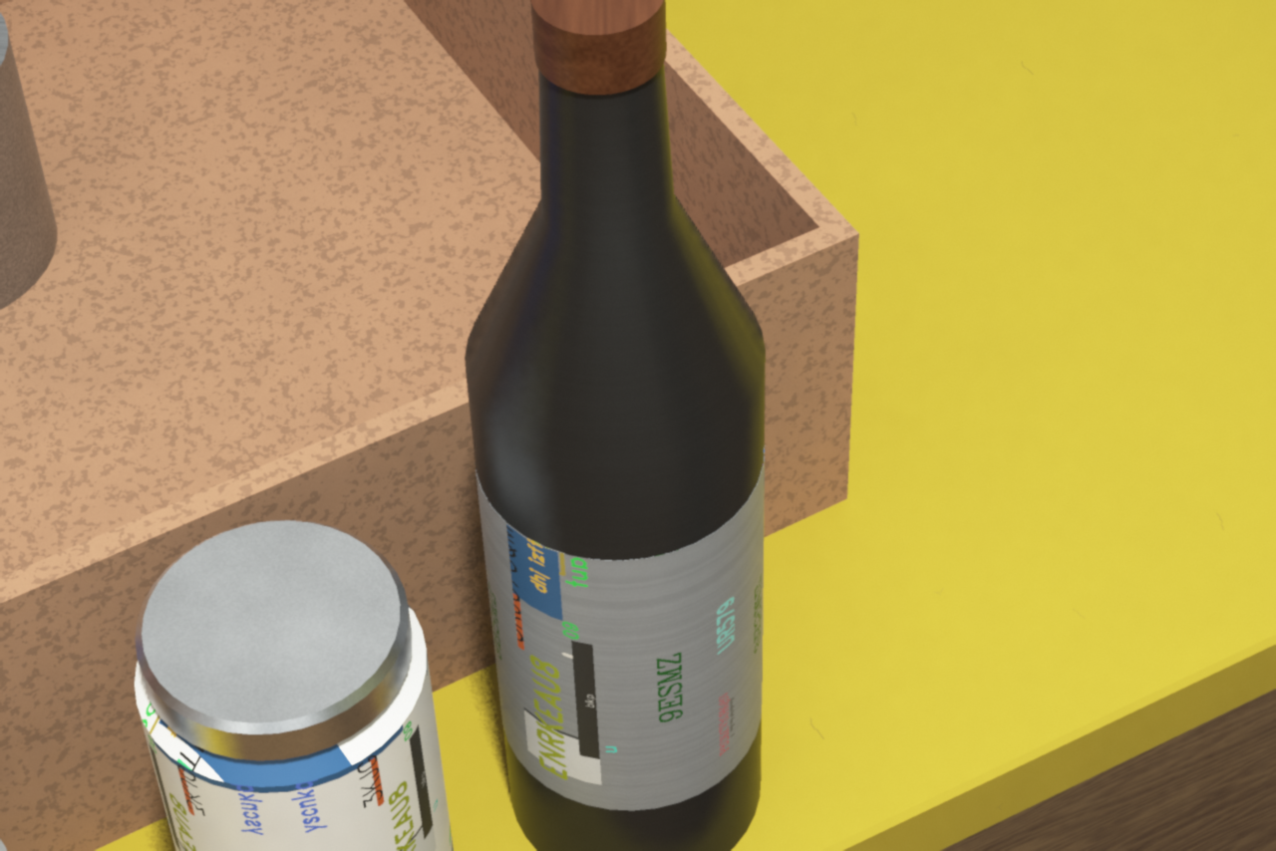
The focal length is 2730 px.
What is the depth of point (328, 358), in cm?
94.6
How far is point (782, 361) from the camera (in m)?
0.833
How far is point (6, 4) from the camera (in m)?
1.084
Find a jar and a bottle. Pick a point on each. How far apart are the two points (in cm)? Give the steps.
Jar: pixel (289, 697), depth ≈ 67.7 cm
Bottle: pixel (620, 470), depth ≈ 66.5 cm
Difference across the image ≈ 10.0 cm
Depth difference = 67.7 − 66.5 = 1.2 cm
Total distance = √(difference across the image² + depth difference²) = √(10.0² + 1.2²) = 10.1 cm
